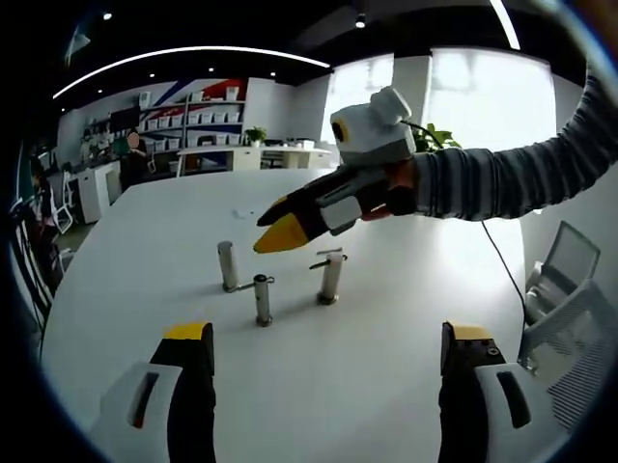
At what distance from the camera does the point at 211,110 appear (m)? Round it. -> The camera is 3.7 metres from the point at 211,110.
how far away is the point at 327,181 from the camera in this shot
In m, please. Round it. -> Somewhere near 0.2 metres.
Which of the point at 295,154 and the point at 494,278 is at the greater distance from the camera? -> The point at 295,154 sits farther back.
